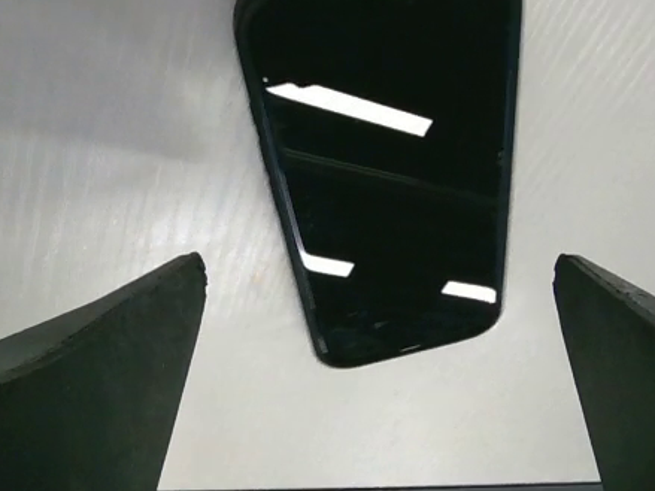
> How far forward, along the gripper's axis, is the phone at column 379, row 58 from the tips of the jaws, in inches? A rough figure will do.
2 in along the approach axis.
